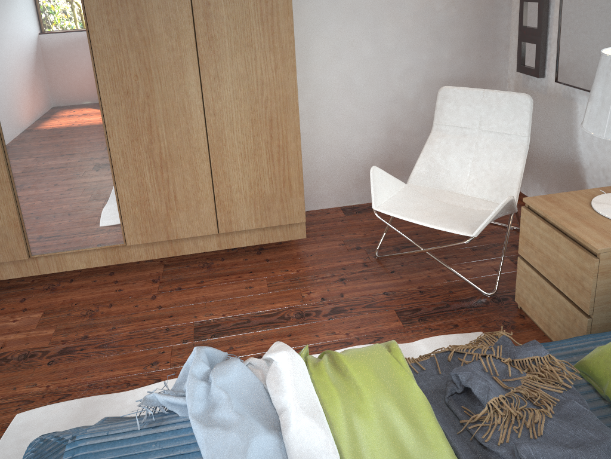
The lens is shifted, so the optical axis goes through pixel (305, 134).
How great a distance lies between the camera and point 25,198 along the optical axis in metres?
2.36

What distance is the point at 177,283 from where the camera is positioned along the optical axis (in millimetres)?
2574

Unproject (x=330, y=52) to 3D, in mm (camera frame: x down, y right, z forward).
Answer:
(-478, 144, 3020)

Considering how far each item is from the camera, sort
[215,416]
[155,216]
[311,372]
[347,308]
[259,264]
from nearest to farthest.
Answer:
1. [215,416]
2. [311,372]
3. [347,308]
4. [155,216]
5. [259,264]

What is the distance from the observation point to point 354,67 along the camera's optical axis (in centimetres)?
307

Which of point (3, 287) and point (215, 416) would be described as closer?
point (215, 416)

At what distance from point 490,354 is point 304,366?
1.78 ft

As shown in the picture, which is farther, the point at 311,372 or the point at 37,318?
the point at 37,318

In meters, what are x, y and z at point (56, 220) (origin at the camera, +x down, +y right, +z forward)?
(0.40, -1.16, 2.42)

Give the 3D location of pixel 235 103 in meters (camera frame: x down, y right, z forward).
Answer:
(-0.14, -0.32, 2.40)

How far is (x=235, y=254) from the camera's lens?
111 inches

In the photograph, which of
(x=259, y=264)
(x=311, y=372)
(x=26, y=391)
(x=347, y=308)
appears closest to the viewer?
(x=311, y=372)

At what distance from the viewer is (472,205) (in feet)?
8.54

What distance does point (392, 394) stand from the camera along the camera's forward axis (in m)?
1.32

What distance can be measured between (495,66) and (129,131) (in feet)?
7.22

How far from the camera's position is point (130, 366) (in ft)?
6.68

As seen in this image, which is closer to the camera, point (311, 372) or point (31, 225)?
point (311, 372)

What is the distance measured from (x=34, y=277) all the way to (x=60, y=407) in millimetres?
1051

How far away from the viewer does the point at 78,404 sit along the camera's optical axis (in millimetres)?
1847

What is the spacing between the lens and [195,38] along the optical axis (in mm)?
2292

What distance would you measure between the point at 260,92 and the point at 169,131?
1.48 feet

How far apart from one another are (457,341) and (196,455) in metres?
1.14

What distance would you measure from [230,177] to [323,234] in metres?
0.75
